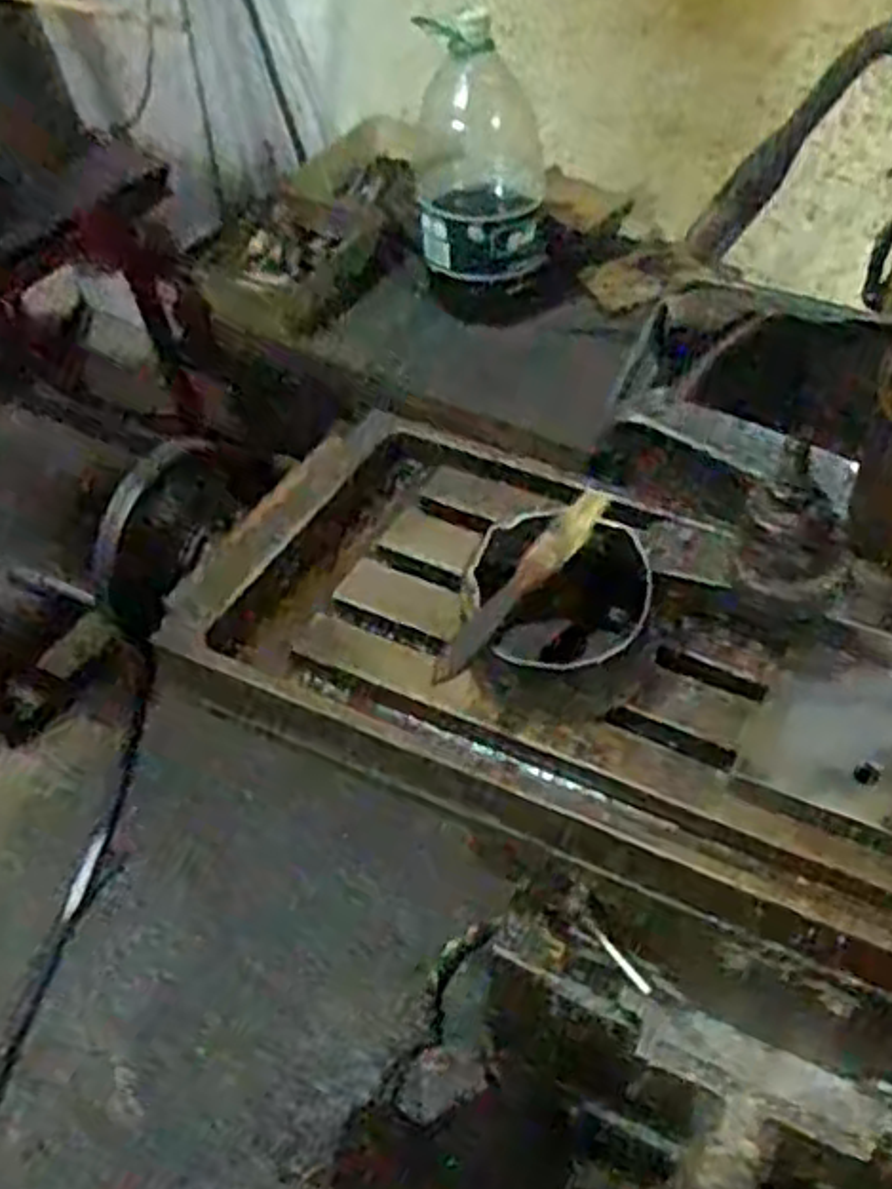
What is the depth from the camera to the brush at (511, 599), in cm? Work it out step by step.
Edges: (603, 493), (436, 685)
Actual size parallel to the image plane ≈ 13.6 cm
Apparent size = √((603 - 436)² + (685 - 493)²) = 254 px
Focal length ≈ 1070 px
Distance from the camera = focal length · actual size / apparent size = 1070 · 13.6 / 254 = 57.3 cm
